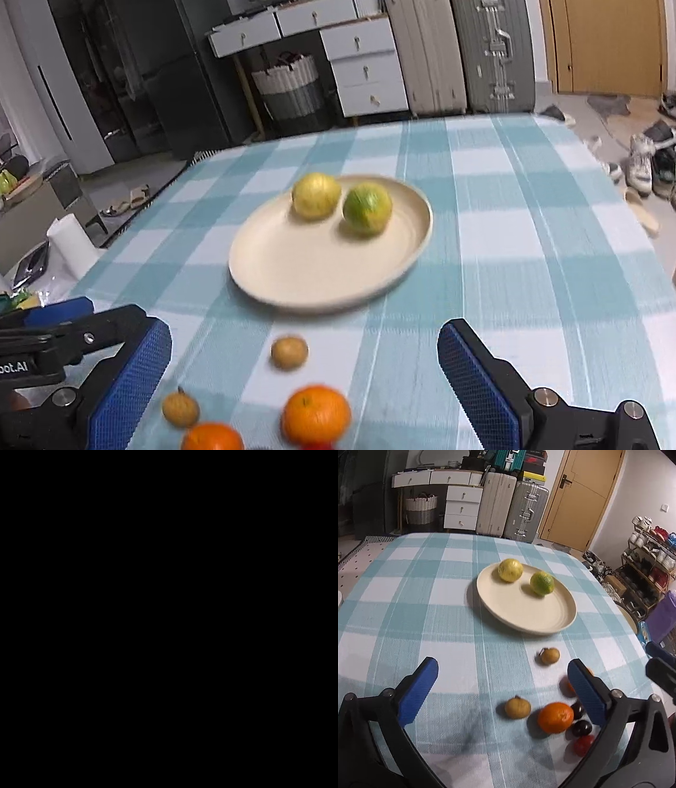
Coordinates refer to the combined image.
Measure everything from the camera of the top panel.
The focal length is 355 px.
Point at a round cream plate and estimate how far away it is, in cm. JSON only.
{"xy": [289, 275], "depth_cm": 32.8}
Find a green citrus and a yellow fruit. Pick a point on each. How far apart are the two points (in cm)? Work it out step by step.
Green citrus: pixel (366, 208), depth: about 31.4 cm
Yellow fruit: pixel (316, 195), depth: about 36.1 cm
Gap across the image: about 4.7 cm
Depth gap = 36.1 - 31.4 = 4.7 cm
Straight-line distance = sqrt(gap across the image^2 + depth gap^2) = sqrt(4.7^2 + 4.7^2) = 6.6 cm
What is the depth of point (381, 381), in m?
0.22
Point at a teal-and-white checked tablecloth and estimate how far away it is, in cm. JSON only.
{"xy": [518, 246], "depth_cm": 27.2}
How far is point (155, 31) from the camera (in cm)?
173.7
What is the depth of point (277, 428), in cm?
20.7
